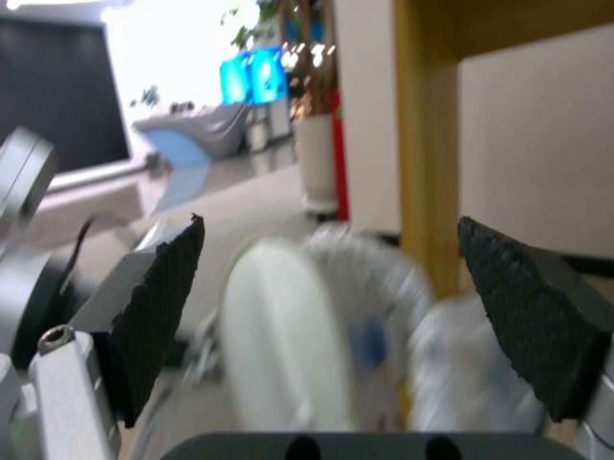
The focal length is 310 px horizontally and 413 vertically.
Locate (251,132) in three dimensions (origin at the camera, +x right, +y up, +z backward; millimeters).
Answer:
(-983, 1255, -5296)

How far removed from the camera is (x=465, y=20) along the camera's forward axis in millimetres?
858

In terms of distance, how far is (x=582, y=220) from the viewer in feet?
3.41

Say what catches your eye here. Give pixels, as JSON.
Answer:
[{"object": "trash bin", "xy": [358, 345]}]

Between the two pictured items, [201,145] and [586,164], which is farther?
[201,145]

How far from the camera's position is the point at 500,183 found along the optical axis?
3.805 ft

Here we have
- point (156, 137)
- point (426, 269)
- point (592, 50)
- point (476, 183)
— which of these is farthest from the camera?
point (156, 137)

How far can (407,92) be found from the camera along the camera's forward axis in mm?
653

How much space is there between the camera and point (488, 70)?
3.614ft

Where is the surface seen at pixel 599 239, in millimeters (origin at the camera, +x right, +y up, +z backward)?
(963, -23, -1023)

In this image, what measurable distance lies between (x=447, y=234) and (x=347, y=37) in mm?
772

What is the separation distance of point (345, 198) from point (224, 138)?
4.00m

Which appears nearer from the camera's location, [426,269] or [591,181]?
[426,269]

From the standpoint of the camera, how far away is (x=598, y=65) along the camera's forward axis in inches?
36.86

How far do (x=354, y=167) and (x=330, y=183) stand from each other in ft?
1.18

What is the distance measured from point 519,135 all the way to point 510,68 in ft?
0.58

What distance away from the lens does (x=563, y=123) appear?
3.322 feet

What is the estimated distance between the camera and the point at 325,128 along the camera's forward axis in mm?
1711
